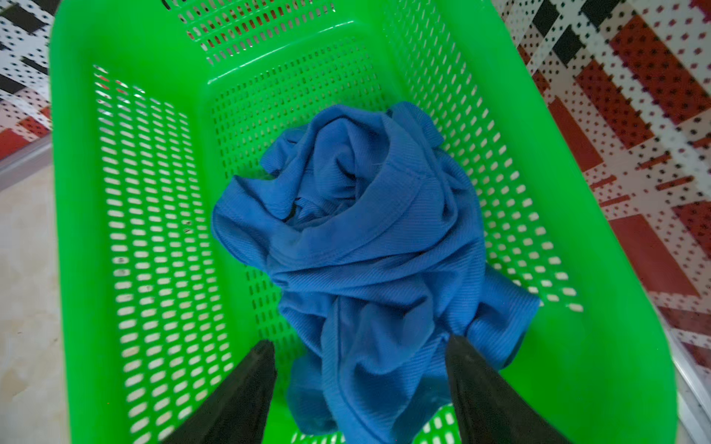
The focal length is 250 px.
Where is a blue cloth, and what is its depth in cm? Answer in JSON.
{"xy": [361, 230], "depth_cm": 15.7}
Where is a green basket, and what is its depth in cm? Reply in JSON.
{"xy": [183, 82], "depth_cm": 23.7}
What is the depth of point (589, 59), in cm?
19.0
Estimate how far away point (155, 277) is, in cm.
16.7
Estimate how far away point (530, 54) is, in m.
0.24
